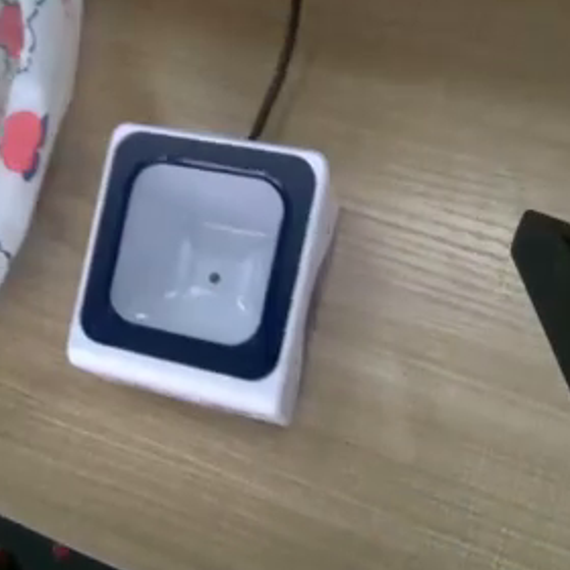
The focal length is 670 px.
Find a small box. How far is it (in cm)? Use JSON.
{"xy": [214, 206], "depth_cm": 26.9}
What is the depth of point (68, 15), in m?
0.297
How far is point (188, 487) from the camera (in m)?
0.312
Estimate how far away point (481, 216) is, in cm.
31.0
